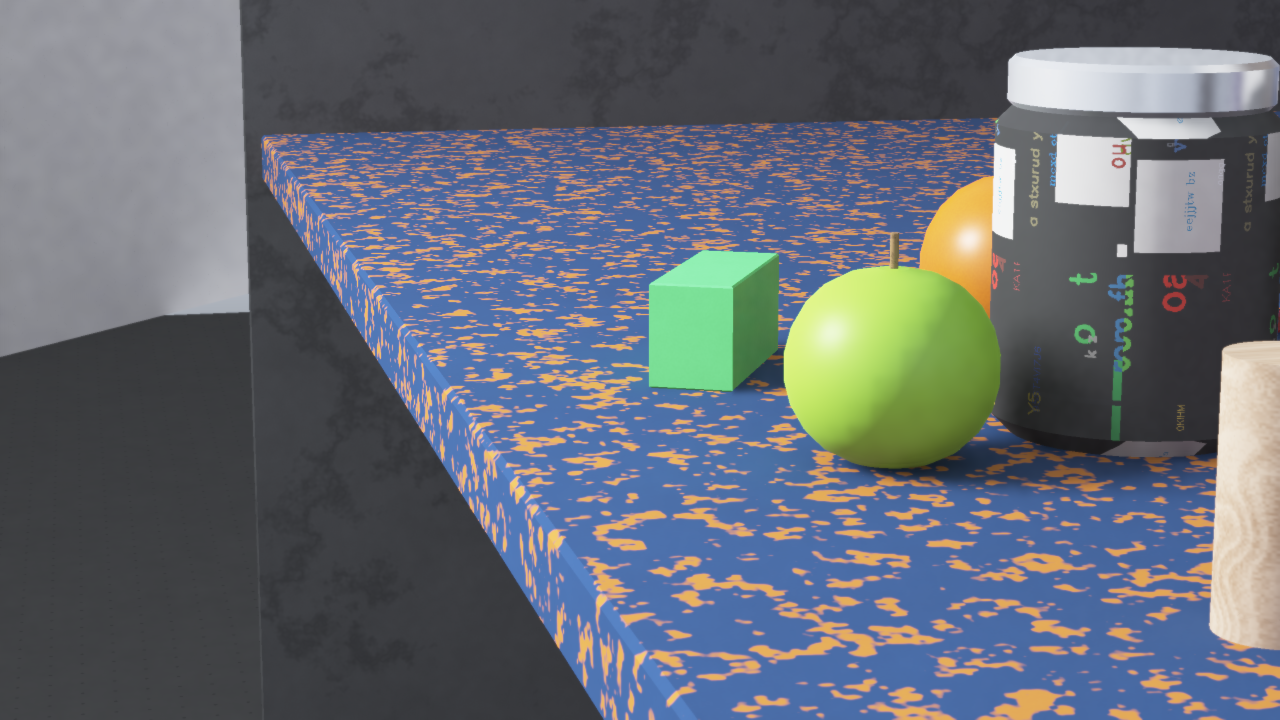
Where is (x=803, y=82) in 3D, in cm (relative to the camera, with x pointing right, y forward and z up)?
(11.1, 165.6, 18.8)

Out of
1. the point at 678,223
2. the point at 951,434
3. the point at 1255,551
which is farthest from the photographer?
the point at 678,223

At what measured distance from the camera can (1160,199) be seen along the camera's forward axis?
2.255ft

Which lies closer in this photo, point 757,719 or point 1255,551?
point 757,719

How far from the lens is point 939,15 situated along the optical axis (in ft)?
5.474

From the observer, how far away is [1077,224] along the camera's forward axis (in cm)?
69.6

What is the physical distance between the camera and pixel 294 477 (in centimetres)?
162.9

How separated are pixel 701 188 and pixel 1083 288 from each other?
2.053 feet

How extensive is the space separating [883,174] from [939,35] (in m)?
0.327

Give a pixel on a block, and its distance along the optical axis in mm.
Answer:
(713, 320), 793 mm

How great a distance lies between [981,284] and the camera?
2.683 ft

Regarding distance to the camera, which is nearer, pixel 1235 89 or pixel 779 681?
pixel 779 681

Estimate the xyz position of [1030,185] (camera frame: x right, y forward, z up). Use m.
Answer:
(0.113, 0.706, 0.050)

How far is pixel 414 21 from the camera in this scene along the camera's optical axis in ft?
5.215

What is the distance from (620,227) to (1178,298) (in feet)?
1.654

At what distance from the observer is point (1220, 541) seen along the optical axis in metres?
0.539

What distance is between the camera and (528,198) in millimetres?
1272

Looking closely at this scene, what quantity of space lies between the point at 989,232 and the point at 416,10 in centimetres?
83.5
